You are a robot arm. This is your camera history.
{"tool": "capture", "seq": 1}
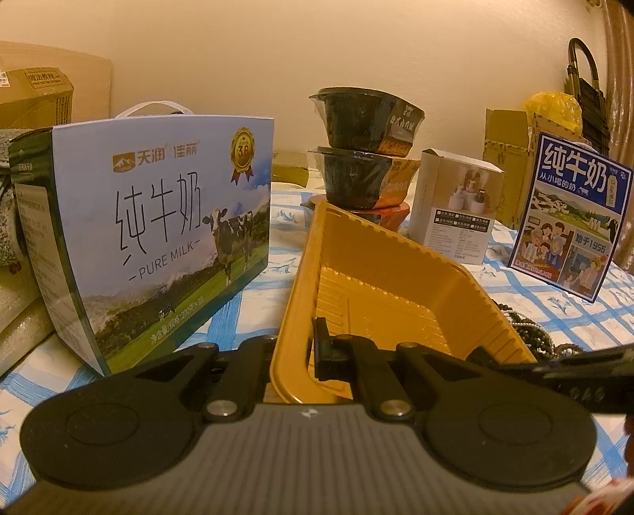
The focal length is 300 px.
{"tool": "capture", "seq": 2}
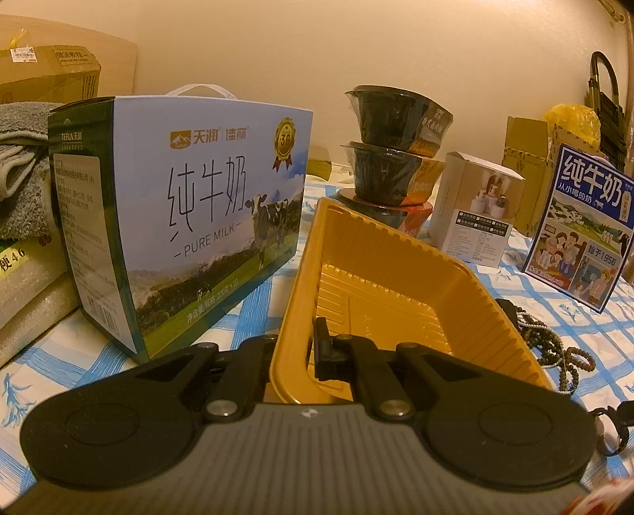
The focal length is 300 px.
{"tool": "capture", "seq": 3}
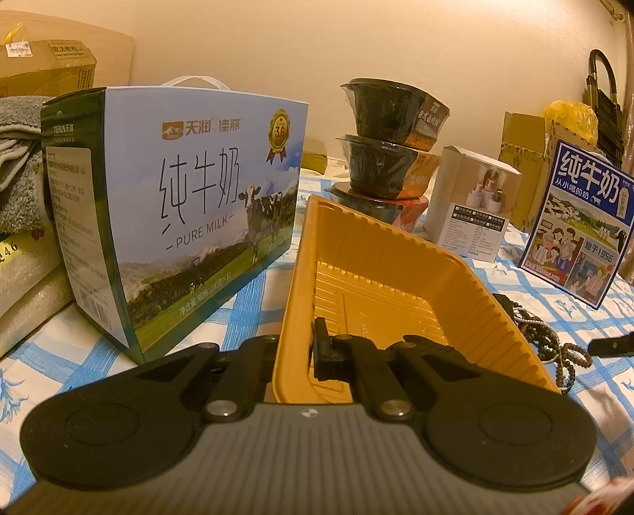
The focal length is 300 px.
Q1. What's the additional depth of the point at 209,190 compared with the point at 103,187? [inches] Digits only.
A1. 3.4

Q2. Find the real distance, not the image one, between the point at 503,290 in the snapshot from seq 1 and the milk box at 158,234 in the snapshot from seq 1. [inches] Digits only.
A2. 18.9

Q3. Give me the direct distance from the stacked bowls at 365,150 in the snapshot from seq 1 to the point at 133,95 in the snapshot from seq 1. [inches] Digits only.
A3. 46.5

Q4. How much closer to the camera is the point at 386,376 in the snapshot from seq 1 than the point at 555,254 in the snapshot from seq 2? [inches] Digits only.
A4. 14.3

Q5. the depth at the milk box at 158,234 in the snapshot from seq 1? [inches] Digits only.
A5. 7.9

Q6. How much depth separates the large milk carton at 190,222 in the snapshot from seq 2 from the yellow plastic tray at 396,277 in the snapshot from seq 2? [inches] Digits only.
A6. 5.1

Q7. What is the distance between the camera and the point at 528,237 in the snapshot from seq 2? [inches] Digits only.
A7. 29.0

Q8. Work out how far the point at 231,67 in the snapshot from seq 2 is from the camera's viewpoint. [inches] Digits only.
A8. 40.3

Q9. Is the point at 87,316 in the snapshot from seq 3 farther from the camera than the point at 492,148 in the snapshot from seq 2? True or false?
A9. False

